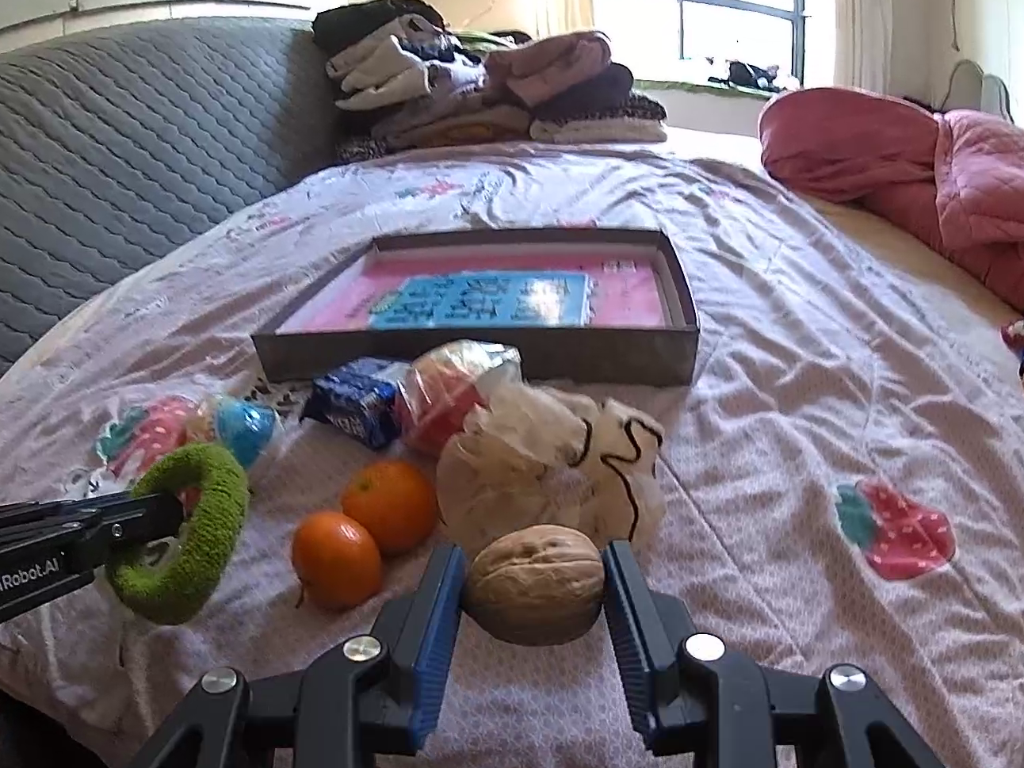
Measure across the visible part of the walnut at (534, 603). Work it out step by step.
True size ≈ 2.9 cm
Edges: (534, 525), (534, 646)
Apparent size = 646 - 525 = 121 px
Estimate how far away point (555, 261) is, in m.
0.448
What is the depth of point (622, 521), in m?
0.172
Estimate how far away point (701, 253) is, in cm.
46.8
